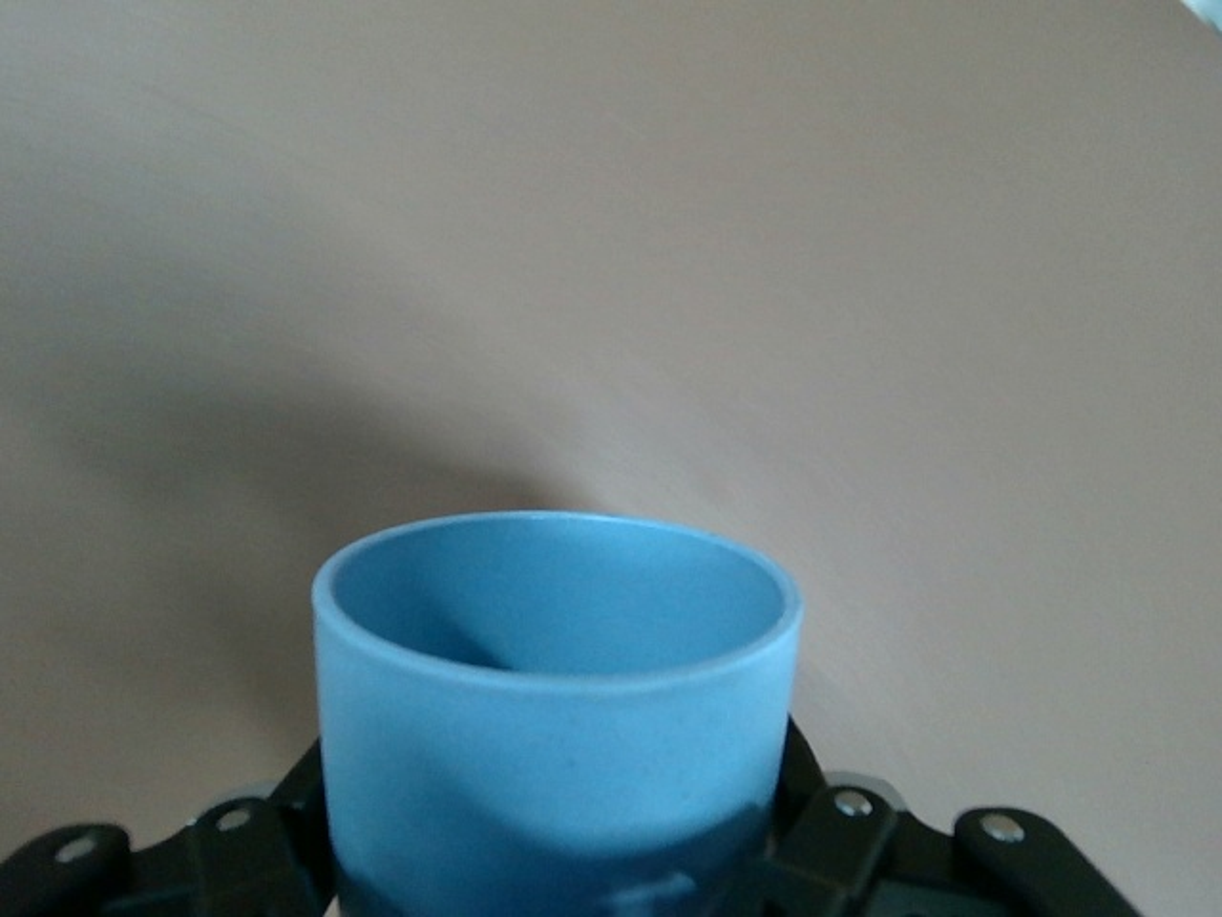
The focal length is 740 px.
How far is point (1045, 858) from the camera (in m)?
0.097
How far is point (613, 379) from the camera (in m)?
0.227
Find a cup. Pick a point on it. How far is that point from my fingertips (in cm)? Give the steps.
Where the fingertips would meet: pixel (567, 730), depth ~ 16.4 cm
Cup: pixel (554, 688), depth ~ 9.0 cm
Forward = object depth - fingertip depth = 9.0 - 16.4 = -7.4 cm
Right of the fingertips ~ 0.3 cm
Down from the fingertips ~ -3.2 cm
Total distance = sqrt(forward**2 + right**2 + down**2) = sqrt((-7.4)**2 + 0.3**2 + (-3.2)**2) = 8.1 cm
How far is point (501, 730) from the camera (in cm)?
9.0
